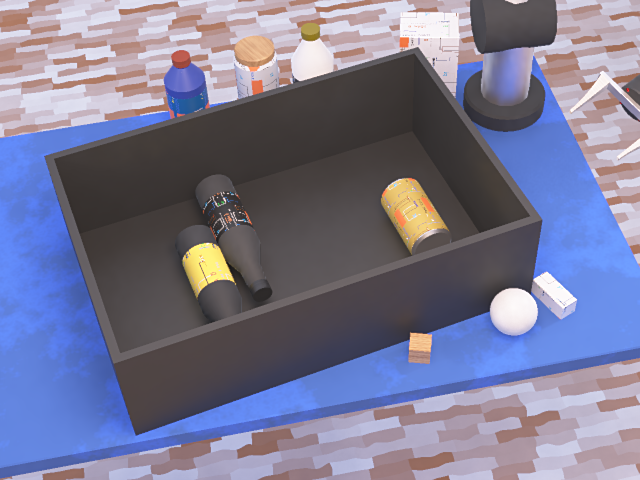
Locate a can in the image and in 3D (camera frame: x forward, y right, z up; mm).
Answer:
[414, 216], at (1686, 141, 35)

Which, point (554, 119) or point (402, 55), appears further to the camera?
point (554, 119)

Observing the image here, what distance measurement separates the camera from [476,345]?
160.9cm

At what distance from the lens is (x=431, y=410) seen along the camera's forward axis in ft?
7.919

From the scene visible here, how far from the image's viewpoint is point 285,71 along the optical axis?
10.363ft

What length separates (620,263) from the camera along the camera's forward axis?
1697 millimetres

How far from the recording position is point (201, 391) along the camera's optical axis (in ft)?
4.982

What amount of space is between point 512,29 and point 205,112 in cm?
49.0

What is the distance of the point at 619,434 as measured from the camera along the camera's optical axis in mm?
2357

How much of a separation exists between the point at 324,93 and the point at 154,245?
1.160 feet

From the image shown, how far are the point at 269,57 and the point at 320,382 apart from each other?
1.853ft

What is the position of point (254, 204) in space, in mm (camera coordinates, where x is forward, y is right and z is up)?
(1803, -104, 56)

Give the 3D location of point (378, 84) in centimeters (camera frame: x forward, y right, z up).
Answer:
(179.2, 9.2, 24.6)

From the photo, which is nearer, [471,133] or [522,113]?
[471,133]

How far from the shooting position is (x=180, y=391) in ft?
4.923

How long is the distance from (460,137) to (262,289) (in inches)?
14.76

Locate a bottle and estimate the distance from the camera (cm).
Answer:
[185,86], 182.8 cm

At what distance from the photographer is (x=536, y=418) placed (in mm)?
2390

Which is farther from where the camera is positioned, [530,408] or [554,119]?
[530,408]
